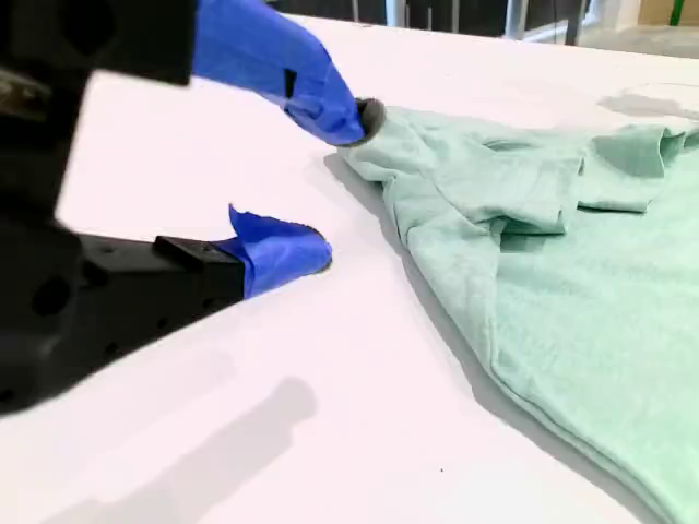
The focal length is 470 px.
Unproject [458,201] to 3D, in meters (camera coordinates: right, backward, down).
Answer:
(0.038, -0.211, -0.025)

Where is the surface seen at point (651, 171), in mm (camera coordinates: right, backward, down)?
(142, -246, -46)

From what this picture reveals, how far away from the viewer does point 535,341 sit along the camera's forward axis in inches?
5.98

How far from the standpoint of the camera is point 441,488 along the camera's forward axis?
116mm

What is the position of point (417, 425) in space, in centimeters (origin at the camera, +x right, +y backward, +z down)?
(1.2, -13.1, 5.3)

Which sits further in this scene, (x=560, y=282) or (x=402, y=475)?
(x=560, y=282)

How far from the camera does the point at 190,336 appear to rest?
168 millimetres

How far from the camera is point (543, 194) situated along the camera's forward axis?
217 millimetres

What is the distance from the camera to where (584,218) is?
0.710ft

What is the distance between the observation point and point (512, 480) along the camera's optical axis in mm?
117

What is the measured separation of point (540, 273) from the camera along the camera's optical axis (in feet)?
0.59

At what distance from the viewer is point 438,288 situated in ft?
0.55

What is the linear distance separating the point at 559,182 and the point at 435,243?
0.08m

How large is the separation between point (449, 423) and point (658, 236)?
0.14 m

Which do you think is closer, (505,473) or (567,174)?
(505,473)

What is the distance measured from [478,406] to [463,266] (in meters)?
0.06

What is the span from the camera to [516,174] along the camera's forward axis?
23.8cm

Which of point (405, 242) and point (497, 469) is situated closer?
point (497, 469)

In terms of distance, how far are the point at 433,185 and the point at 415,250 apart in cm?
5.3

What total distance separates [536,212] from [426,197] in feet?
0.16

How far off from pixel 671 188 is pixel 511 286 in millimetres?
126
